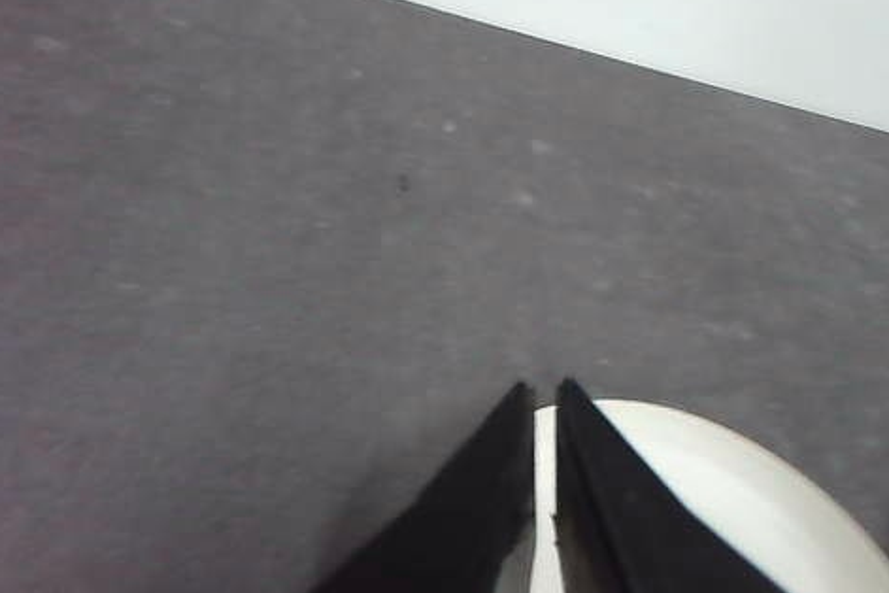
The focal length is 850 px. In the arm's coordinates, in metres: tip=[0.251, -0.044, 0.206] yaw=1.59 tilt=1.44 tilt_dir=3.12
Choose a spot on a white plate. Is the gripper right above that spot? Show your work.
White plate: pixel (740, 488)
Where the gripper would land: below the image
Gap right in the image ≈ 0.139 m
Gap up in the image ≈ 0.173 m
Image right, in the arm's axes = (cos(yaw), sin(yaw)) = (cos(1.59), sin(1.59)) = (-0.019, 1.000)
Image up, in the arm's axes = (-sin(yaw), cos(yaw)) = (-1.000, -0.019)
Move = gap right × image right + gap up × image up = 0.139 × (-0.019, 1.000) + 0.173 × (-1.000, -0.019) = (-0.176, 0.136) m
Target = tip + move = (0.251, -0.044) + (-0.176, 0.136) = (0.075, 0.092) m
Length of the move = √((-0.176)² + 0.136²) = 0.222 m
Lined up (within 0.02 m)? 0.222 ≥ 0.02, so no
